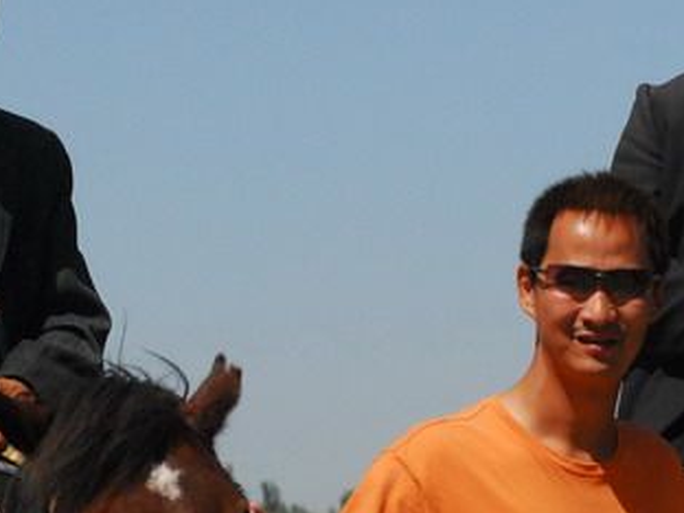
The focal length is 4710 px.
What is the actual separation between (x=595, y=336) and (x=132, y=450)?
5.84 ft

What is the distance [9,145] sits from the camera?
43.9ft

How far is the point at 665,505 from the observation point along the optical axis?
9056 millimetres

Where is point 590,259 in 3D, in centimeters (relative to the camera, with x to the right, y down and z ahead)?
(46, 1, 870)

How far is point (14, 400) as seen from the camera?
1079 cm

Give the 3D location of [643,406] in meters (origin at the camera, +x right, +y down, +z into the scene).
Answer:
(0.90, 0.45, 14.01)

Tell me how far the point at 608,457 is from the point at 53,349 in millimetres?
4019

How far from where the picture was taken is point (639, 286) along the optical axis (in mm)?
8757

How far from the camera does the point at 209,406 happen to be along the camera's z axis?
35.0 ft

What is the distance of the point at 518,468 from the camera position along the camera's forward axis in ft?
28.7

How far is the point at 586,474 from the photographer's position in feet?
29.1

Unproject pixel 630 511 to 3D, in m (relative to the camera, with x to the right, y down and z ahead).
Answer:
(0.54, 0.48, 8.89)

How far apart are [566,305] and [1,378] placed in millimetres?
3565

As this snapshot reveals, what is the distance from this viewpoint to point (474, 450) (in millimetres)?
8783

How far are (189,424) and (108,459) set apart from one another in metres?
0.31

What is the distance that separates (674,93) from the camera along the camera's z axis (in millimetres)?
14574
